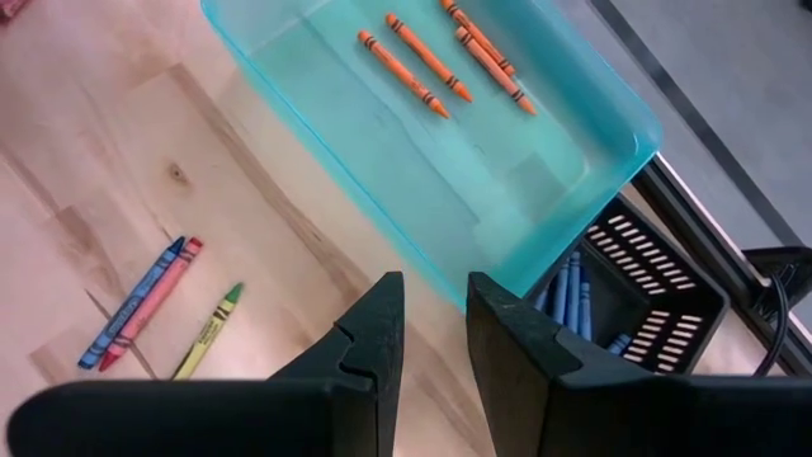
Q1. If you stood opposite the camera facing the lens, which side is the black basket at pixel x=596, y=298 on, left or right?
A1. Left

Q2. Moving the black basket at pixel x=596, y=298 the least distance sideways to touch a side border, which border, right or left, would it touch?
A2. Right

